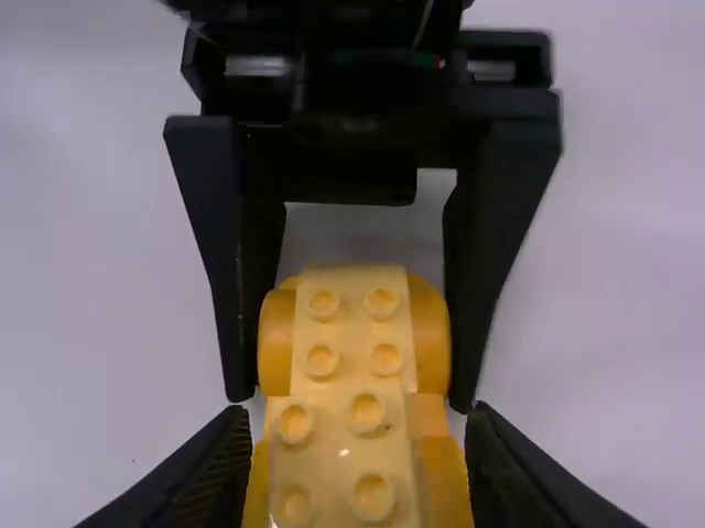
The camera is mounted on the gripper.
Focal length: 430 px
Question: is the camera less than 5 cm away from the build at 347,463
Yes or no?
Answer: no

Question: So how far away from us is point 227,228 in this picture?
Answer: Maybe 11.3 cm.

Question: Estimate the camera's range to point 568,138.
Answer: I'd estimate 22.0 cm.

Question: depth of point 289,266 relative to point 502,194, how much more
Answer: Estimated 6.8 cm.

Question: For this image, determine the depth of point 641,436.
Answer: Point 641,436 sits about 13.9 cm away.

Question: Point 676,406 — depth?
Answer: 14.4 cm.

